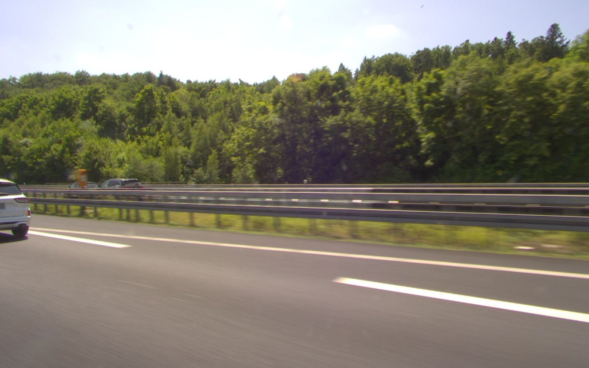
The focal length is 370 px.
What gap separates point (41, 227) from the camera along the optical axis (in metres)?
9.80

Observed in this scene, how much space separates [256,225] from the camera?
12883mm

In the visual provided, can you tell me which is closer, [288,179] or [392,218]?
[392,218]

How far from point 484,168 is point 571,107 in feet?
27.0

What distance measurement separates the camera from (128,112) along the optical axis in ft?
266

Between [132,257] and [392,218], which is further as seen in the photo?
[392,218]

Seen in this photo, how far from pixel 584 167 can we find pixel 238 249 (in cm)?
3254

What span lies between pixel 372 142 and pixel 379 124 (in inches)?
127

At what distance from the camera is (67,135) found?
6802cm

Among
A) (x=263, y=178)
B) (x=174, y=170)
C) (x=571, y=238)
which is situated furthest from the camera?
(x=174, y=170)

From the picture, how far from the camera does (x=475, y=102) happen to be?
3590 cm

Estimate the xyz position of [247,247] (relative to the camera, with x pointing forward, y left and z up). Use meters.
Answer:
(8.62, 1.07, -1.43)

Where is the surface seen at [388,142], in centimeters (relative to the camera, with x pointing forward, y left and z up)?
(4042, -1058, 449)

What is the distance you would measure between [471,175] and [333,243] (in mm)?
29889

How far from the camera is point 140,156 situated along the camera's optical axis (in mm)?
63844

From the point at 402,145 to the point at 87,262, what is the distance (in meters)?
41.1

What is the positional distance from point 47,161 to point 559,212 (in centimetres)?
7503

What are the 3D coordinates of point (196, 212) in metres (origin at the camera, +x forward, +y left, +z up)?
(13.25, 3.46, -0.96)

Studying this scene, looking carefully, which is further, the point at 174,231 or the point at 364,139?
the point at 364,139

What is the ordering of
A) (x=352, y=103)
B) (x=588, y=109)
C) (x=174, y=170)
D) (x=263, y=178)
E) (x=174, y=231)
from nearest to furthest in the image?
(x=174, y=231), (x=588, y=109), (x=352, y=103), (x=263, y=178), (x=174, y=170)

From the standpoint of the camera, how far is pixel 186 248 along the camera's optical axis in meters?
8.77

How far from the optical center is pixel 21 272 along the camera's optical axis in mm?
6512

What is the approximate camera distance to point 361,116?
129 feet
